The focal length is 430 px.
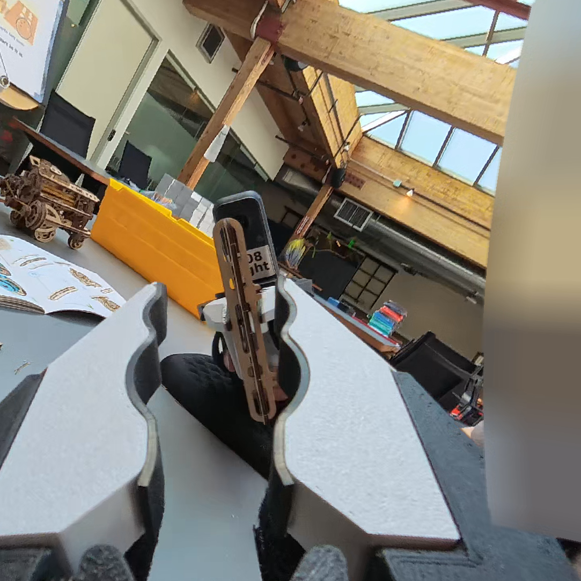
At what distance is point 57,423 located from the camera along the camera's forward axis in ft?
0.242

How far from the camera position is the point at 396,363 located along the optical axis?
8.078ft

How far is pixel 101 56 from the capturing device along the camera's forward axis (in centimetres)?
477.4

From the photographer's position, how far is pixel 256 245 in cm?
39.5

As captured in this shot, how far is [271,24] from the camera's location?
498.1 centimetres

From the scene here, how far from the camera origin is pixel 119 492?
63 mm

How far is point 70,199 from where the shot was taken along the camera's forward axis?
0.521 metres

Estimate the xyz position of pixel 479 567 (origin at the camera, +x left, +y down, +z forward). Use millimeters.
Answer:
(-25, 38, 61)

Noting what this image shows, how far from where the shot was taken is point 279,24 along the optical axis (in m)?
4.948

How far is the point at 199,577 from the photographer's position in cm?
18.1

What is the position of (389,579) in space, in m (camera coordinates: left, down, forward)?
(-0.013, 0.040, 0.058)
